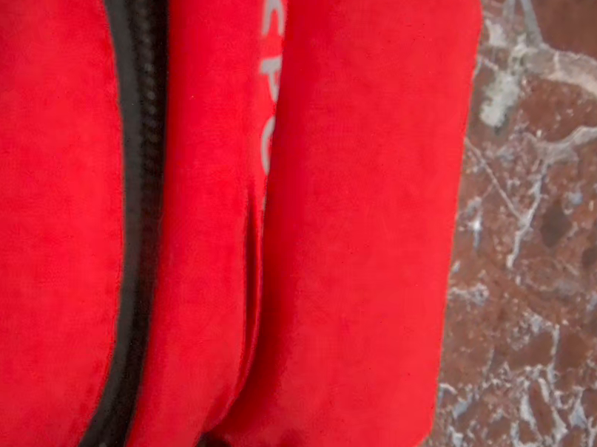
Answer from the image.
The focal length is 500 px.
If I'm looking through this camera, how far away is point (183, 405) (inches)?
I'd estimate 3 inches.

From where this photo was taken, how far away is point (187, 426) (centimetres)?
Roughly 8 centimetres.

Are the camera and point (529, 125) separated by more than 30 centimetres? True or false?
False.

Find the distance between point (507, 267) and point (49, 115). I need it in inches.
About 4 inches, straight-line.

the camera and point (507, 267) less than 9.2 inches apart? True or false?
True.

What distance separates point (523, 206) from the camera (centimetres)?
Maybe 13 centimetres.

